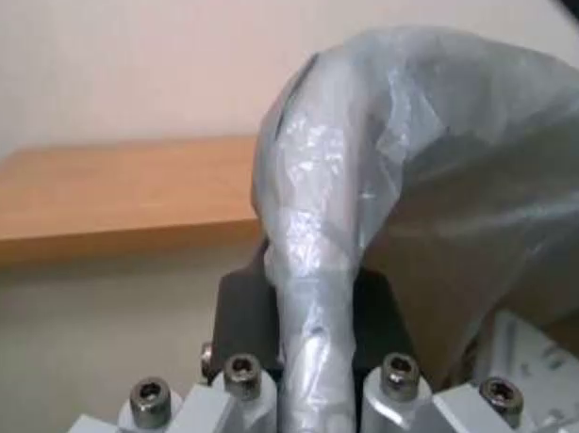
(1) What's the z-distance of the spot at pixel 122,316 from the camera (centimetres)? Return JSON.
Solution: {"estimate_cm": 31.1}
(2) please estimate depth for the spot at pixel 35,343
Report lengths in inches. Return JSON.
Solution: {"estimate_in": 11.8}
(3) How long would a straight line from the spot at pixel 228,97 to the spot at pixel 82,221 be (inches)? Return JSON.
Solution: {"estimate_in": 13.7}
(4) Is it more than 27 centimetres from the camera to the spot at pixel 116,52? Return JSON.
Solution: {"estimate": true}
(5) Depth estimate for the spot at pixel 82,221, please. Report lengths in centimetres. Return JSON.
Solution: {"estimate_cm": 30.5}
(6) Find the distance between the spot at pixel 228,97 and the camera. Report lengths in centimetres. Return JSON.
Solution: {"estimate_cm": 62.6}
